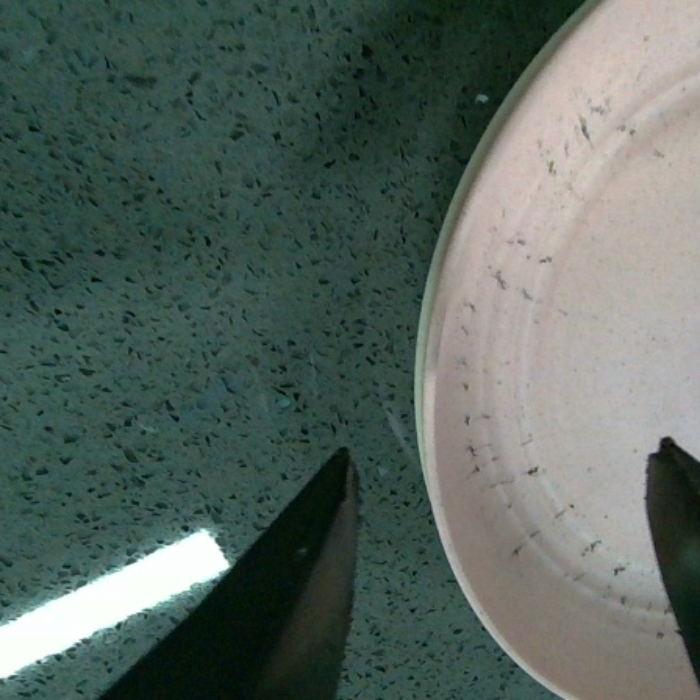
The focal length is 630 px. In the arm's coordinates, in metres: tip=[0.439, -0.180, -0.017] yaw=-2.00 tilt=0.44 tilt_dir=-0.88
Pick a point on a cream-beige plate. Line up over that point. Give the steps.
Cream-beige plate: at (686, 253)
Spot straight below the gripper: (438, 405)
Gap right in the image ≈ 0.074 m
Gap up in the image ≈ 0.036 m
Image right, in the arm's axes = (cos(yaw), sin(yaw)) = (cos(-2.00), sin(-2.00)) = (-0.416, -0.909)
Image up, in the arm's axes = (-sin(yaw), cos(yaw)) = (0.909, -0.416)
Move = gap right * image right + gap up * image up = 0.074 * (-0.416, -0.909) + 0.036 * (0.909, -0.416) = (0.002, -0.082) m
Target = tip + move = (0.439, -0.180) + (0.002, -0.082) = (0.441, -0.262) m
Distance to move = sqrt(0.002^2 + (-0.082)^2) = 0.082 m
Lined up before moving (within 0.02 m)? 0.082 >= 0.02, so no
